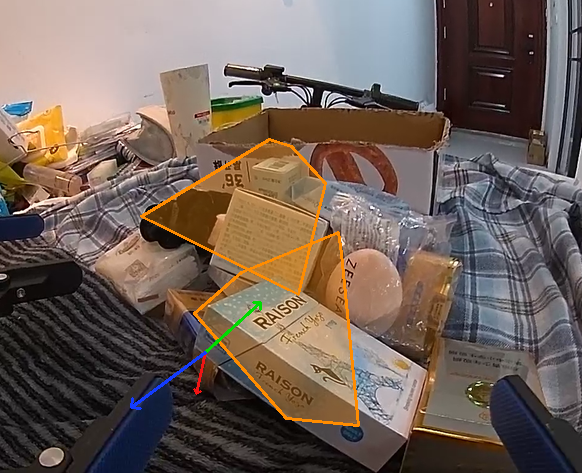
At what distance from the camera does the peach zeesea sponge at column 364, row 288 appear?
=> around 17.6 centimeters
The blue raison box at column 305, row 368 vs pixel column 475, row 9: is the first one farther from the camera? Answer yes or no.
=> no
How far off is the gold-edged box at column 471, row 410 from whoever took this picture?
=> around 11.8 centimeters
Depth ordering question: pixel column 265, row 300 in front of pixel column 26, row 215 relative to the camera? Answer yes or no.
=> yes
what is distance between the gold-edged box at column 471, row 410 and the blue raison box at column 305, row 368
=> around 6.6 centimeters
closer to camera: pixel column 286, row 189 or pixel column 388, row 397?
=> pixel column 388, row 397
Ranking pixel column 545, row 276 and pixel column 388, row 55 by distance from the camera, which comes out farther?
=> pixel column 388, row 55
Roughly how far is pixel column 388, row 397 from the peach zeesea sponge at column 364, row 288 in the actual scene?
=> around 5.8 centimeters
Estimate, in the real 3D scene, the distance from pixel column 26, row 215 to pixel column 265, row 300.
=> around 19.3 centimeters
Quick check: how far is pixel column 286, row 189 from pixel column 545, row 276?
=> around 20.5 centimeters
